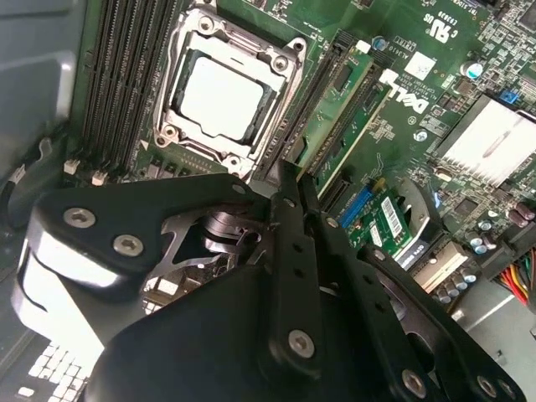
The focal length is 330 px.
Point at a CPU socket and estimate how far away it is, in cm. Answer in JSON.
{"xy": [229, 87], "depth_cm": 19.8}
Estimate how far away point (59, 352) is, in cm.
20.6
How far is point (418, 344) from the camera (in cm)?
9.9
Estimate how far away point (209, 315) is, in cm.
7.1
